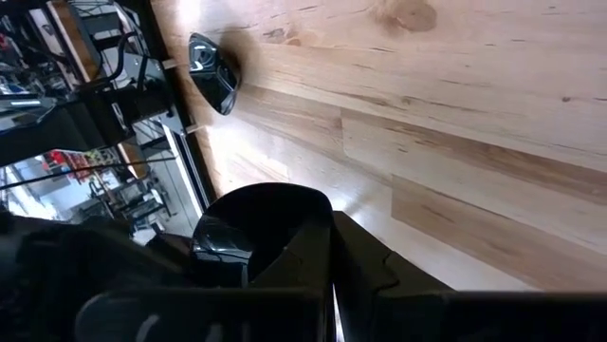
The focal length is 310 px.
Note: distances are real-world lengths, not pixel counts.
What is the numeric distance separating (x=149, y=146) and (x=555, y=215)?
1.687 meters

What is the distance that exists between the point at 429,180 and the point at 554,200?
0.071m

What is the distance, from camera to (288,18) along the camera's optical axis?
24.5 centimetres

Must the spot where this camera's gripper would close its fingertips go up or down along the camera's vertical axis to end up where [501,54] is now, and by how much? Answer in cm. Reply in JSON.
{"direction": "up", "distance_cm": 7.7}

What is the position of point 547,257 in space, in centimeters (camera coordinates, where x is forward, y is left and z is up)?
(17.5, -13.9, -4.8)

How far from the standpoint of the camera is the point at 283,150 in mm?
344

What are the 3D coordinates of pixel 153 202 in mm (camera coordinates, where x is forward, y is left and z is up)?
(5448, 2712, -513)

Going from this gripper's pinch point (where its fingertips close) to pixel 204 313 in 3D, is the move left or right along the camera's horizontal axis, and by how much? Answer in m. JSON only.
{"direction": "left", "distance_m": 0.022}

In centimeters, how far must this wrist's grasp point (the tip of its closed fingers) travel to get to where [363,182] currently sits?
16.3

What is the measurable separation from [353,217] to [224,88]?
7.70 inches

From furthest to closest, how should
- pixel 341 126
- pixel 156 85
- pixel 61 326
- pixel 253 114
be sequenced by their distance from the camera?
pixel 156 85
pixel 253 114
pixel 341 126
pixel 61 326

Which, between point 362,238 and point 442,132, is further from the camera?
point 442,132

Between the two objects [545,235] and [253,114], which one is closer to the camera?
[545,235]

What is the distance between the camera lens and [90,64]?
48.50 inches

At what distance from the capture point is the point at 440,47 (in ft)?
0.550

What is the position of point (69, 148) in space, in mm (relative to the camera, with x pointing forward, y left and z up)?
(415, 321, 34)

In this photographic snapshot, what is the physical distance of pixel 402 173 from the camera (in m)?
0.229

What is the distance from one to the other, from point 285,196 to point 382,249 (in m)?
0.054

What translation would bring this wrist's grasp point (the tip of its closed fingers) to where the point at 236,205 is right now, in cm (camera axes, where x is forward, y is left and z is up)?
(1.8, 3.9, 0.6)

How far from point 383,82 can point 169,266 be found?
0.168m

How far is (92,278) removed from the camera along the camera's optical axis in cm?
13.9

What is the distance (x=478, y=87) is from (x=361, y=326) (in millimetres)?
146

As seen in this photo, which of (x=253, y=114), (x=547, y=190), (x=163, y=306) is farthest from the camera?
(x=253, y=114)

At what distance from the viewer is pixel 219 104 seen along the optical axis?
1.175 ft

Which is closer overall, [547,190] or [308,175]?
[547,190]

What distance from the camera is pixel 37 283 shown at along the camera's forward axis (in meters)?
0.126

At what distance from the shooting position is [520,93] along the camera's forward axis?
5.87 inches
